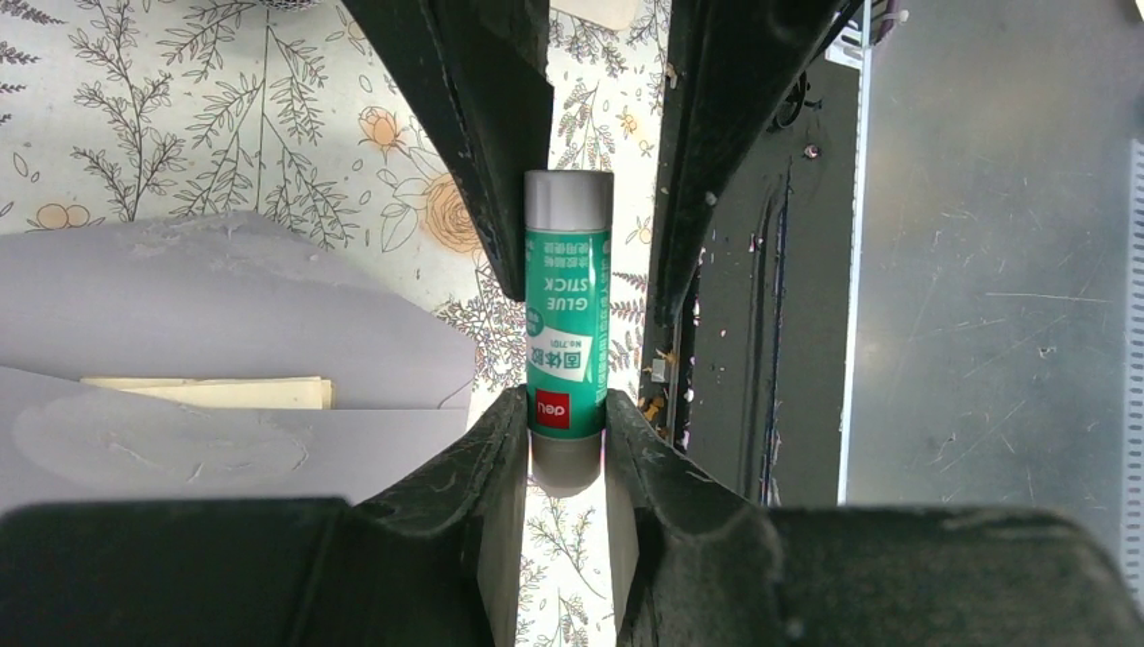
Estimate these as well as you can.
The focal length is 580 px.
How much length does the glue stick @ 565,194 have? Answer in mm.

I'd guess 75 millimetres.

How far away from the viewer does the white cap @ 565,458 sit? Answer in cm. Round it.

Its depth is about 14 centimetres.

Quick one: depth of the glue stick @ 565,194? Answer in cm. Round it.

Maybe 12 centimetres.

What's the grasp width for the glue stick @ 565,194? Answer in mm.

About 18 millimetres, judging by the image.

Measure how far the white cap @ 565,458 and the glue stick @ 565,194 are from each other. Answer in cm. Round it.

Best guess: 6 centimetres.

